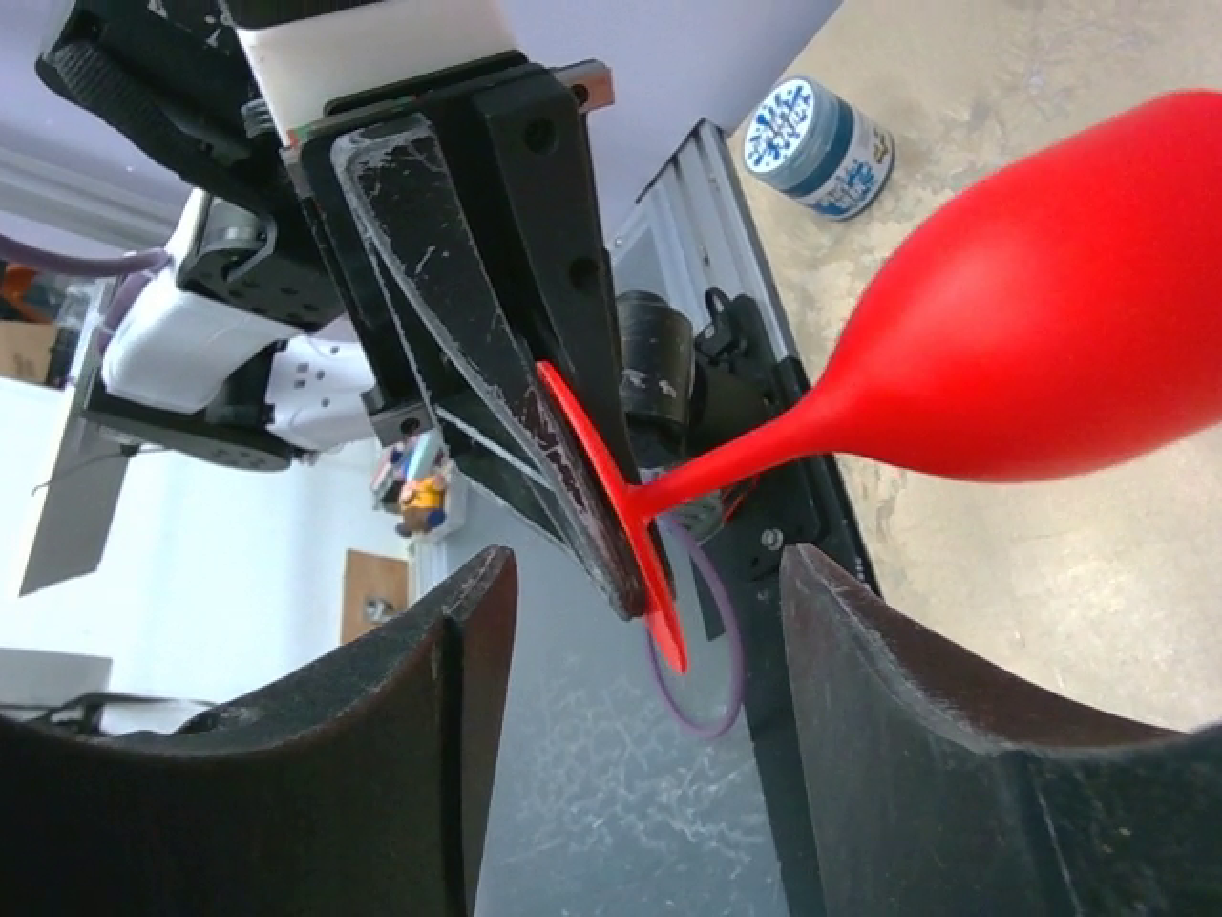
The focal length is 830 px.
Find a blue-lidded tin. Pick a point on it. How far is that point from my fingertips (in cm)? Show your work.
Where the fingertips would meet: at (647, 556), depth ≈ 15.0 cm
Blue-lidded tin: at (818, 151), depth ≈ 48.4 cm
Forward = object depth - fingertip depth = 48.4 - 15.0 = 33.4 cm
Right of the fingertips ≈ 9.6 cm
Down from the fingertips ≈ -20.2 cm
Total distance = √(forward² + right² + down²) = √(33.4² + 9.6² + (-20.2)²) = 40.2 cm
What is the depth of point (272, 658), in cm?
249.1
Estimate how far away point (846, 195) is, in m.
0.511
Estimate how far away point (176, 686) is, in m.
2.308
